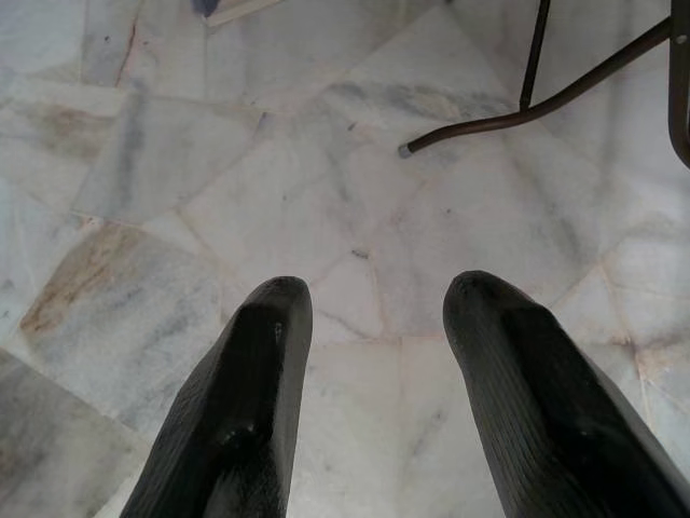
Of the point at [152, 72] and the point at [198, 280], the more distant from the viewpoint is the point at [152, 72].
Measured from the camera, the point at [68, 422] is 768 mm away.
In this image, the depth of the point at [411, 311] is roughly 749 mm.
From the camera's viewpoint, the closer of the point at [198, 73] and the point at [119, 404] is the point at [119, 404].
